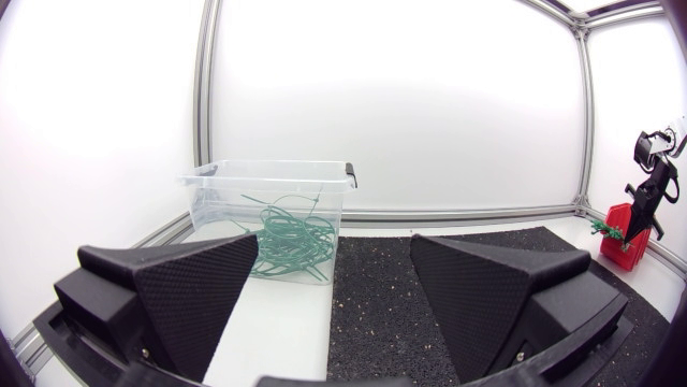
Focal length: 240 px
i need the depth for the point at (x=430, y=357) approximately 7.8 inches
Guess how far the point at (x=451, y=280) is from the lens. approximately 2.8 inches
Estimate depth: the point at (x=280, y=237). approximately 13.6 inches
Please report how much more distance separates the camera from the point at (x=435, y=128) than from the point at (x=207, y=282). approximately 20.8 inches
